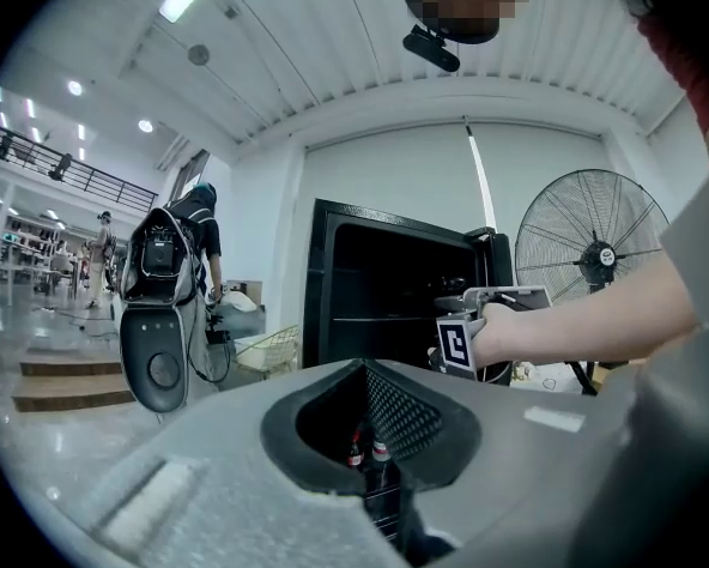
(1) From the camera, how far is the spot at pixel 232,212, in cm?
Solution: 180 centimetres.
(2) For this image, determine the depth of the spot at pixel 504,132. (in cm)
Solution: 104 centimetres.
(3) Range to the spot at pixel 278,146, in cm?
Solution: 169 centimetres.
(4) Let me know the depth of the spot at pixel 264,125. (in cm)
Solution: 164 centimetres.
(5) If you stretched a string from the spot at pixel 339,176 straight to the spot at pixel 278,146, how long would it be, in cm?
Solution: 94 centimetres.
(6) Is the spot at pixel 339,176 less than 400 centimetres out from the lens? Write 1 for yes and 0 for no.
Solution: 1
